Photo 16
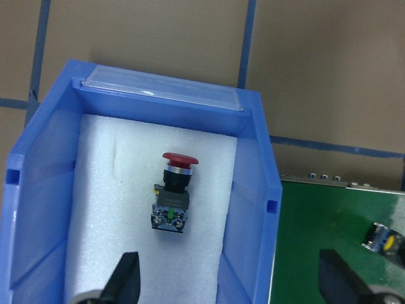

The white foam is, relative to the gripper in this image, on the left.
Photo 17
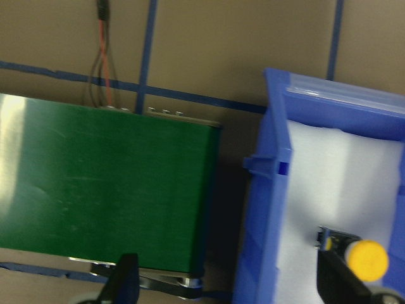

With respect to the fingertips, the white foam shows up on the right side of the frame.
